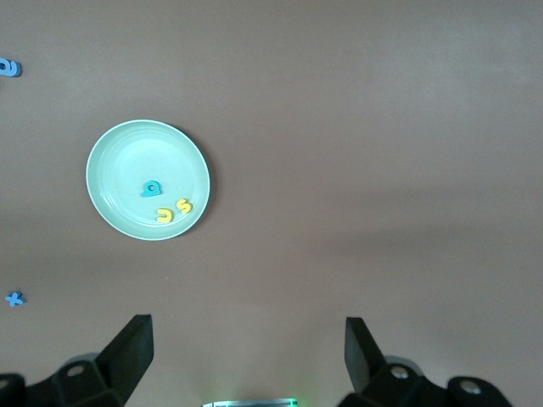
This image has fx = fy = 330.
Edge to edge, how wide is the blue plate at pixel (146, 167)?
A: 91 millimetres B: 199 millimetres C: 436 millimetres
B
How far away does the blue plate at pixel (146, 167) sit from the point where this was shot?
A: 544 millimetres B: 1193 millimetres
A
